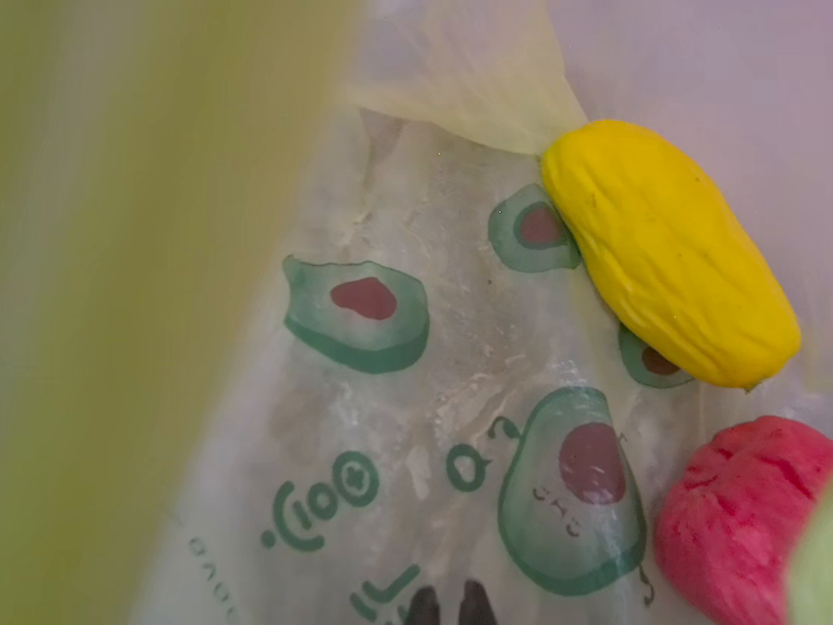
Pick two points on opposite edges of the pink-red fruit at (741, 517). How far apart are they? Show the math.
Physical span: about 6.3 cm
Edges: (713, 621), (769, 416)
Span in pixels = sqrt((769 - 713)^2 + (621 - 416)^2) = 213 px
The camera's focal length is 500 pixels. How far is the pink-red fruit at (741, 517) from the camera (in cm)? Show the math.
Distance = focal length * physical span / span in pixels = 500 * 6.3 / 213 = 14.8 cm
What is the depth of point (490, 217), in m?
0.221
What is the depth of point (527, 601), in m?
0.160
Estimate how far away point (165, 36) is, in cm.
20.3
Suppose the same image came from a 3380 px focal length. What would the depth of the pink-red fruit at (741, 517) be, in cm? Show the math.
Distance = focal length * physical span / span in pixels = 3380 * 6.3 / 213 = 100.0 cm
